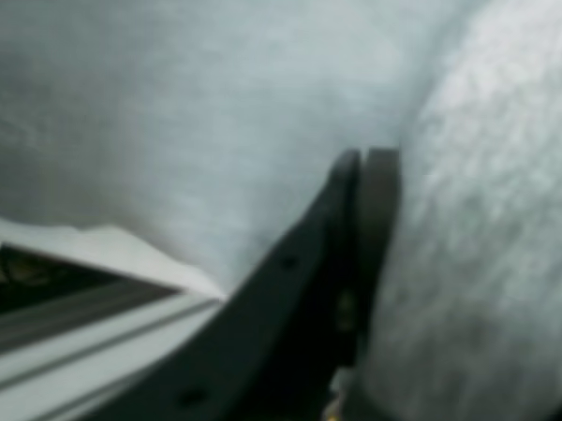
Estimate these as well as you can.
Operator: The spot at pixel (42, 79): less than 10 cm from camera? (yes/no)
Robot: no
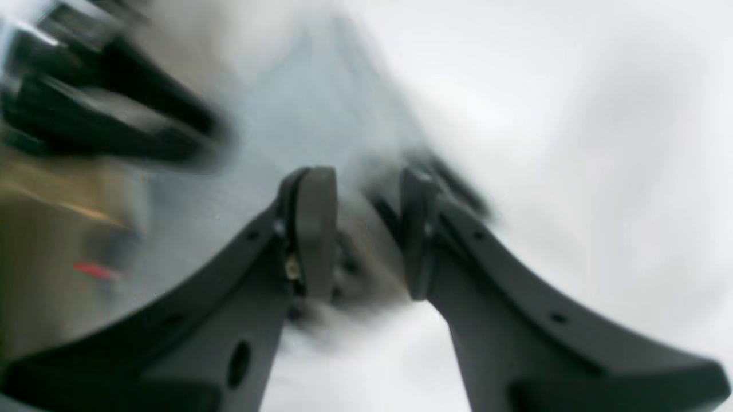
Operator: The spot at pixel (511, 191): less than 30 cm from camera? (yes/no)
Robot: yes
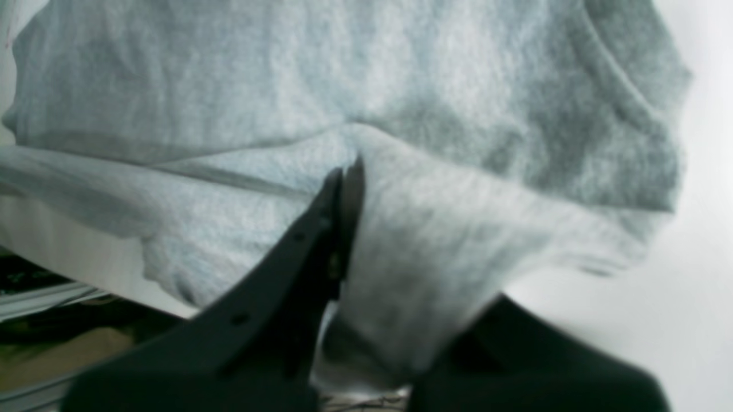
Operator: The spot at pixel (544, 55): less than 23 cm from camera? (yes/no)
Robot: yes
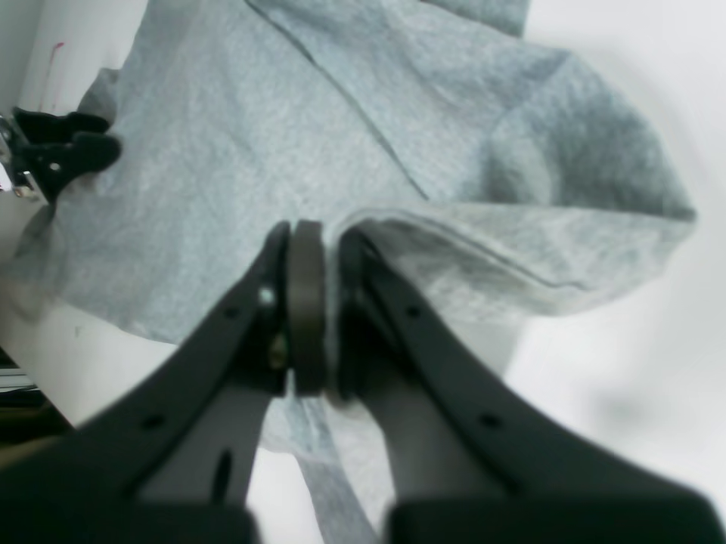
Operator: The spot at pixel (33, 150): less than 21 cm from camera? (yes/no)
Robot: no
